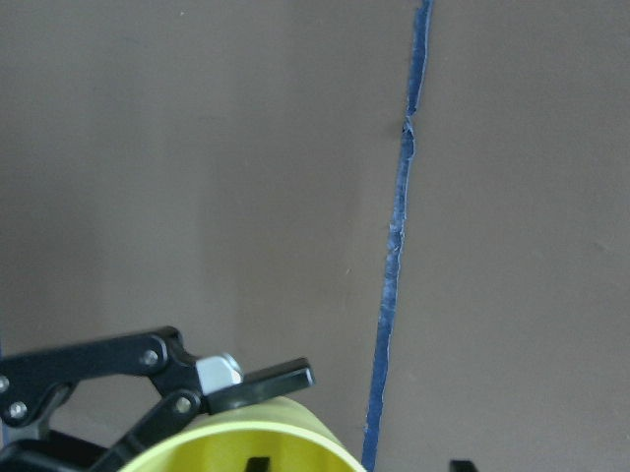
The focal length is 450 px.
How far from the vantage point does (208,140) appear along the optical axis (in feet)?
1.053

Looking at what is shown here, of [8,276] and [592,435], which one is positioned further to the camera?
[8,276]

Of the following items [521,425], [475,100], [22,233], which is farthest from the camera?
[22,233]

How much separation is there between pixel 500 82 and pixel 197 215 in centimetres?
21.9

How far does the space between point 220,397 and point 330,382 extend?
166 mm

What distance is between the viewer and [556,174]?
9.41 inches

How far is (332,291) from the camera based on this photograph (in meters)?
0.303

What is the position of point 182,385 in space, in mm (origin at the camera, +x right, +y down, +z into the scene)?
(-47, 53, 159)

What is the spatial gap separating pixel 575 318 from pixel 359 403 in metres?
0.146

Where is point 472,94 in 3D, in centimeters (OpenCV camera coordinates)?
(8.5, -7.6, 24.8)

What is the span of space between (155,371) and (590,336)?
223 mm

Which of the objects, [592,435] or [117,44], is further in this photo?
[117,44]

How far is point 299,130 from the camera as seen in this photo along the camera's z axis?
0.958 ft

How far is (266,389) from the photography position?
16.5 centimetres

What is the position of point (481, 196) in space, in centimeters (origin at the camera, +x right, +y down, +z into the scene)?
(9.3, -2.2, 25.6)

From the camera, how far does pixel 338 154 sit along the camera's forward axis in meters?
0.285

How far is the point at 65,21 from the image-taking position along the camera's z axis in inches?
13.91

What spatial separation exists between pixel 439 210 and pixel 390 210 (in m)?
0.029

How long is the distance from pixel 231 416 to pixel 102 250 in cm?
27.8

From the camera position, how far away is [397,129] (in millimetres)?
268

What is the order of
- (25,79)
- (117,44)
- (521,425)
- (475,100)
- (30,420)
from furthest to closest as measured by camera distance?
(25,79)
(117,44)
(521,425)
(475,100)
(30,420)

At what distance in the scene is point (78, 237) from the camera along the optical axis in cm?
39.1

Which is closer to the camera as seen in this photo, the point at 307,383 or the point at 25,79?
the point at 307,383
